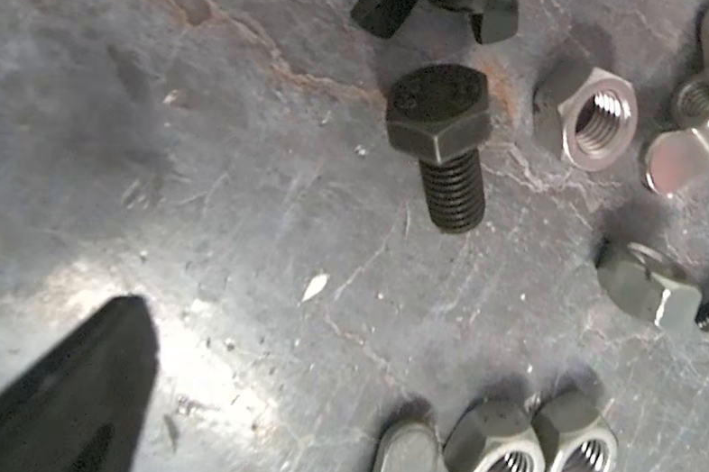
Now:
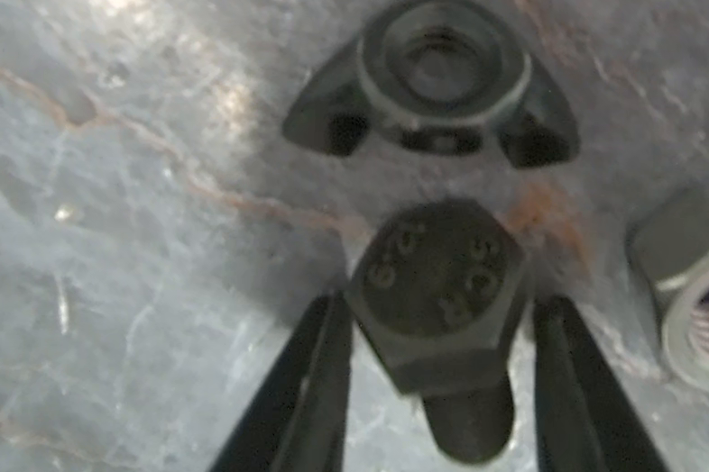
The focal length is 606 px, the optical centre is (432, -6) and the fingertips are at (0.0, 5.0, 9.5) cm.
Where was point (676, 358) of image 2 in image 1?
[570, 149]
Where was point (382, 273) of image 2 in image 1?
[406, 103]
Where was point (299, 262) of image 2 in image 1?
[339, 126]
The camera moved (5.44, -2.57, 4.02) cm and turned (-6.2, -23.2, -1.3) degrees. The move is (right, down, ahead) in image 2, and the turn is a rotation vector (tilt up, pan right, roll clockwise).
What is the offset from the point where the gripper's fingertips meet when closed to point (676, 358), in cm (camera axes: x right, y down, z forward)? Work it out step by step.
In image 1: (570, 149)
Lens distortion: small
With the camera's turn undone = (570, 149) rotated by (6.2, 23.2, 1.3) degrees = (861, 110)
Disparity in y = 110 - 358 = -248 px
Pixels from centre = 110 - (-6) = 116 px
Depth = (focal length * move down - pixels from centre * move ahead) / disparity = (606 * (-2.57) - 116 * 4.02) / (-248) = (-1557.42 - 466.32) / (-248) = -2023.74 / (-248) = 8.2 cm
Right of the camera ≈ 3.3 cm
Down from the camera ≈ 4.6 cm
Offset = (right, down, depth) - fingertips = (3.3, 4.6, 8.2) - (0.0, 5.0, 9.5) = (3.3, -0.4, -1.3) cm
Between the fingers? maybe
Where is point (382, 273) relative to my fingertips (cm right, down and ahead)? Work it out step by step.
In image 1: (406, 103)
Lens distortion: small
With the camera's turn undone = (406, 103) rotated by (6.2, 23.2, 1.3) degrees = (658, 43)
Disparity in x = 658 - 382 = 276 px
Pixels from centre = 658 - 432 = 226 px
Depth = (focal length * move right - pixels from centre * move ahead) / disparity = (606 * 5.44 - 226 * 4.02) / 276 = (3296.64 - 908.52) / 276 = 2388.12 / 276 = 8.7 cm
Right of the camera ≈ -0.7 cm
Down from the camera ≈ 3.7 cm
Offset = (right, down, depth) - fingertips = (-0.7, 3.7, 8.7) - (0.0, 5.0, 9.5) = (-0.7, -1.3, -0.8) cm
Between the fingers? maybe
